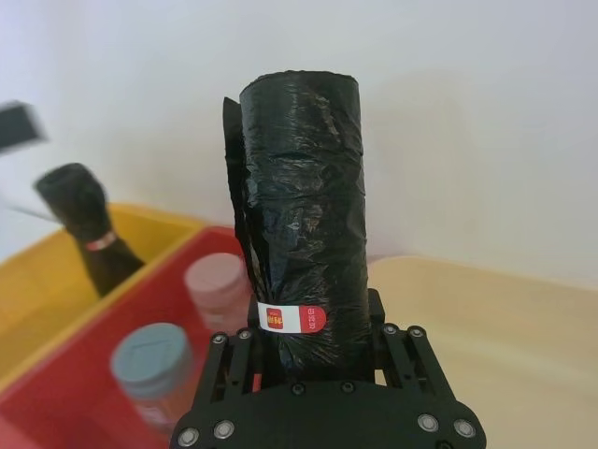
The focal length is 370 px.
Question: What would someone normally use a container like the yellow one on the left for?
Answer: It is normally used for holding or sorting items.

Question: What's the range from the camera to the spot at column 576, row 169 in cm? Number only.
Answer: 22.4

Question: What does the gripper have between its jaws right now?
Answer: A roll of black plastic bags

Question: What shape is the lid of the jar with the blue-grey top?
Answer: Round

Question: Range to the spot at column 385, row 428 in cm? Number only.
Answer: 9.6

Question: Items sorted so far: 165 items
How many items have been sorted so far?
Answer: So far, 165 items have been sorted.

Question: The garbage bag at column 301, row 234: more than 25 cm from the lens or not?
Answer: No.

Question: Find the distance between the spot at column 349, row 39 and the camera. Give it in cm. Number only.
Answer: 25.0

